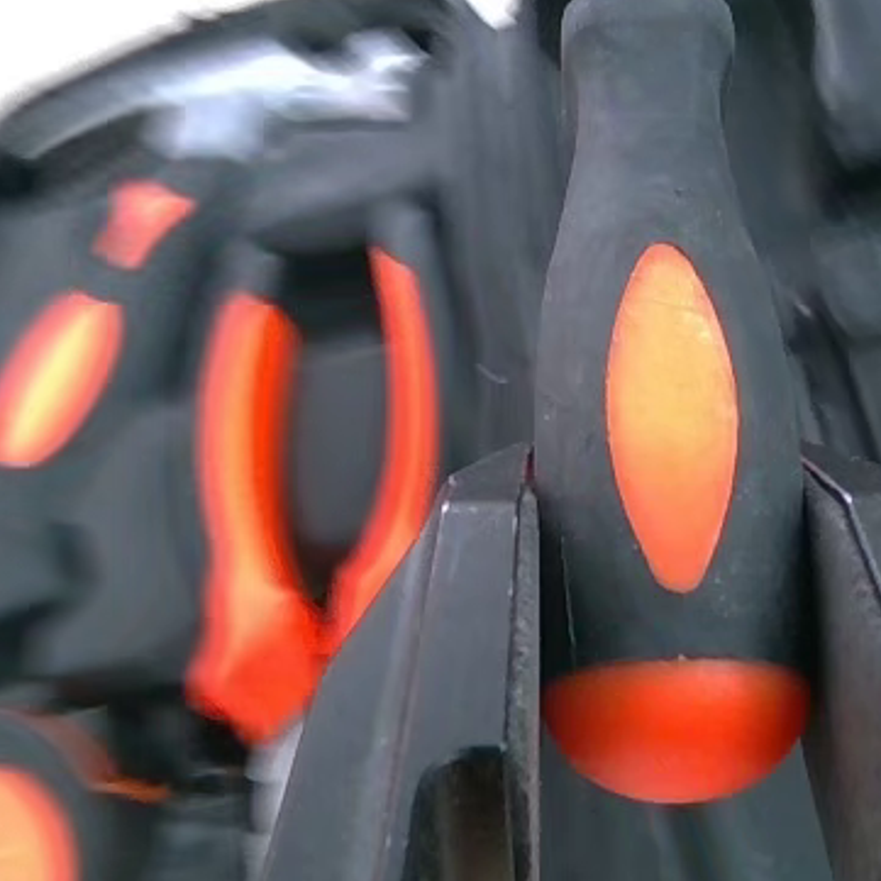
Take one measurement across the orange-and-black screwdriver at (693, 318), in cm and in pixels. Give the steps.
True size ≈ 2.1 cm
Edge pixels: (541, 322), (775, 316)
Size in pixels = √((775 - 541)² + (322 - 316)²) = 234 px
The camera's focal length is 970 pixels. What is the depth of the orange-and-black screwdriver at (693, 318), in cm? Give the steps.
Depth = focal length · true size / size in pixels = 970 · 2.1 / 234 = 8.7 cm
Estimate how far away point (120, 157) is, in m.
0.240
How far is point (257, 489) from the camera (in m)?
0.173
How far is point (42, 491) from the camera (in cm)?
18.4
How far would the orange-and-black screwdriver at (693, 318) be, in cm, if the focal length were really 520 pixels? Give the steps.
Depth = focal length · true size / size in pixels = 520 · 2.1 / 234 = 4.7 cm
